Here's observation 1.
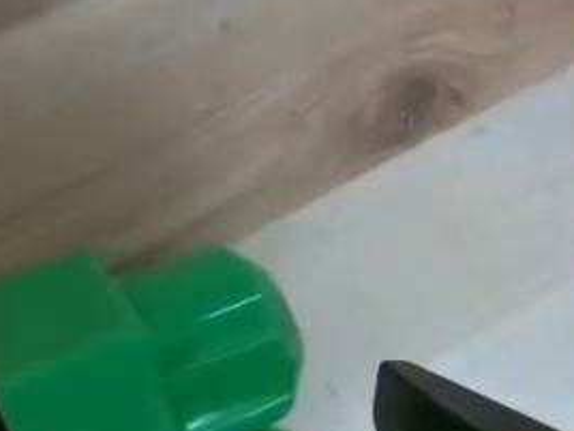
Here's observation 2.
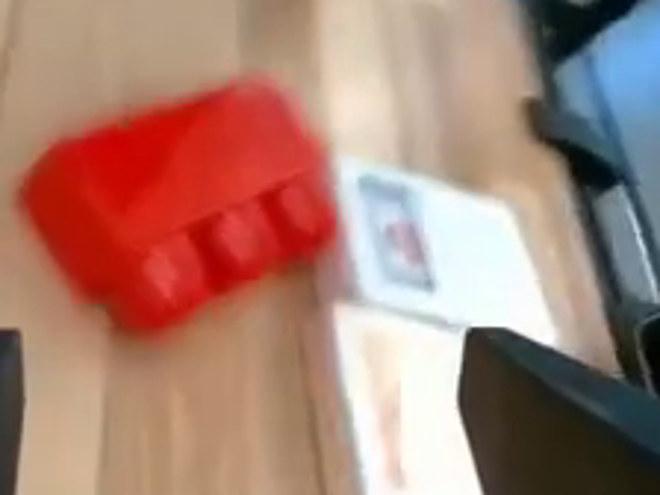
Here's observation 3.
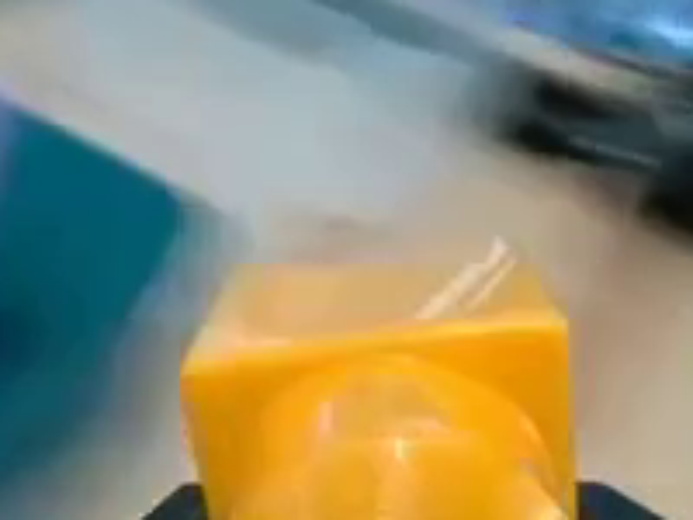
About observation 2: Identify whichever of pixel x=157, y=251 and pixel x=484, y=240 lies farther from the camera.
pixel x=484, y=240
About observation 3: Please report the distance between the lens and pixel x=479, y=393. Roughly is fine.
9 cm
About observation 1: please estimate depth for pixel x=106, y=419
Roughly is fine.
7 cm
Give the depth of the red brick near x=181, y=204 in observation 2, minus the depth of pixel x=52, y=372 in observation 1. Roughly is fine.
20 cm
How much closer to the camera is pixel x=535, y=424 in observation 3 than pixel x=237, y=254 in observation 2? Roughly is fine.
19 cm
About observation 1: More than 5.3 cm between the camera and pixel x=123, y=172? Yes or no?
yes
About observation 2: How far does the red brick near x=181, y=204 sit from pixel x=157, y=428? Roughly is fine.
6 cm
